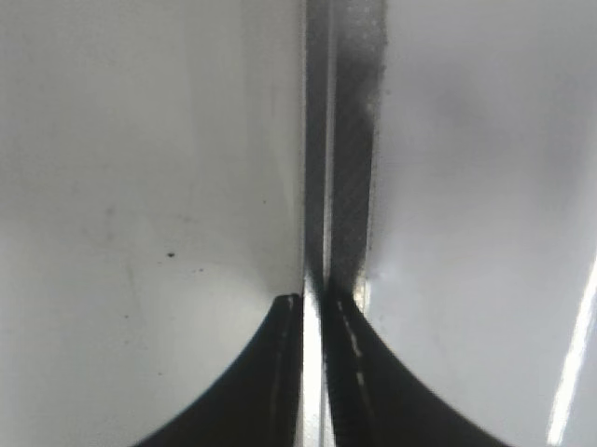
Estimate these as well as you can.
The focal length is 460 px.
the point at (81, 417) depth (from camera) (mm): 139
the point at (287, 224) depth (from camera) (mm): 113
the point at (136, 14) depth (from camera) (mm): 93
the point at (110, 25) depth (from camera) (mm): 94
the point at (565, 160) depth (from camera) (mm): 106
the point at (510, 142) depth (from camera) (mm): 104
